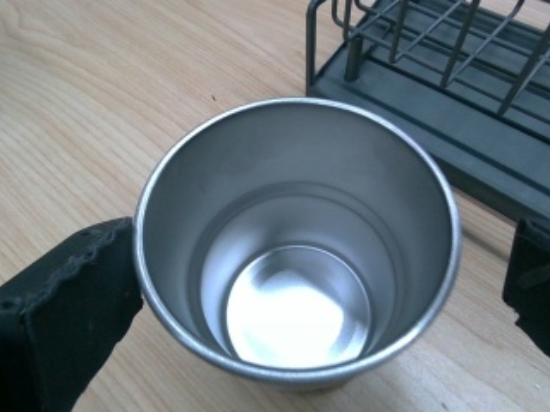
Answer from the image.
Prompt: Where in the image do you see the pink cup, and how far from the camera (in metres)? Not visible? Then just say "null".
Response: null

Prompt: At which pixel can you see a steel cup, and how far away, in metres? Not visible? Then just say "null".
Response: [296, 239], 0.156 metres

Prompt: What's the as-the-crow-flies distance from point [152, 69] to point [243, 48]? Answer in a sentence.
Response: Going straight from point [152, 69] to point [243, 48] covers 0.064 metres.

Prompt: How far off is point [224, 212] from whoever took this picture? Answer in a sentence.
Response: The scene depth at point [224, 212] is 0.133 metres.

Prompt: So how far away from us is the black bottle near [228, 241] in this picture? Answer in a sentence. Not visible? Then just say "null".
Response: null

